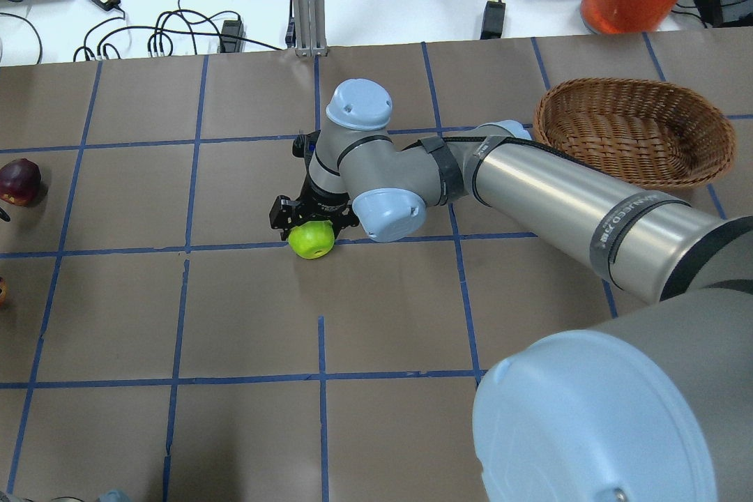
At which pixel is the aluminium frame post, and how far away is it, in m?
(309, 15), 0.973 m
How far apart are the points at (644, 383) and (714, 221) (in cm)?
18.8
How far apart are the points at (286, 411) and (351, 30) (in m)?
0.928
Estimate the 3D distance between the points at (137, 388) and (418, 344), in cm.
46.5
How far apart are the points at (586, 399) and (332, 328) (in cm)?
61.4
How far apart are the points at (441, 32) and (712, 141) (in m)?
0.604
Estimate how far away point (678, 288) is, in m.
0.306
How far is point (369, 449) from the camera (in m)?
0.737
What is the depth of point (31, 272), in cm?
89.4
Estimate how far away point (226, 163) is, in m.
0.969
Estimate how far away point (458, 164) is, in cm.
55.9
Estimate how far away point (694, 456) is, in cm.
18.9
